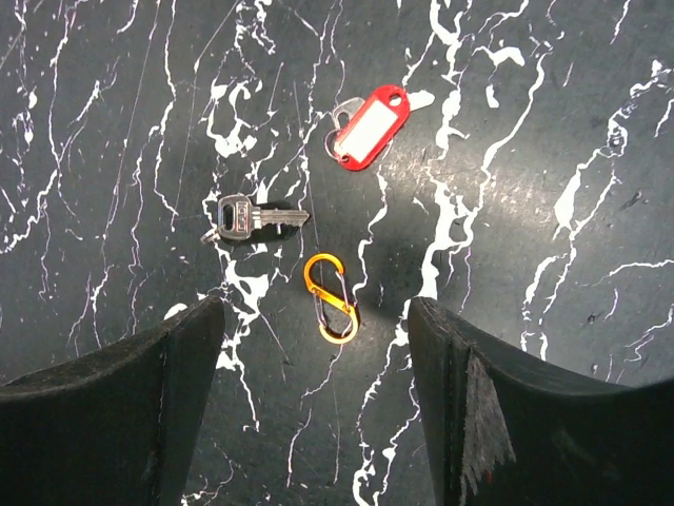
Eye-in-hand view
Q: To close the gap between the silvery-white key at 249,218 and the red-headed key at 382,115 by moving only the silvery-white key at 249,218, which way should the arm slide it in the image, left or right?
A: right
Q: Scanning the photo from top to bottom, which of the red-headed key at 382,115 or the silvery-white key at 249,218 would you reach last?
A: the silvery-white key
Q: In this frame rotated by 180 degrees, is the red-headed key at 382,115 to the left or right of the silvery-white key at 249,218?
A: left
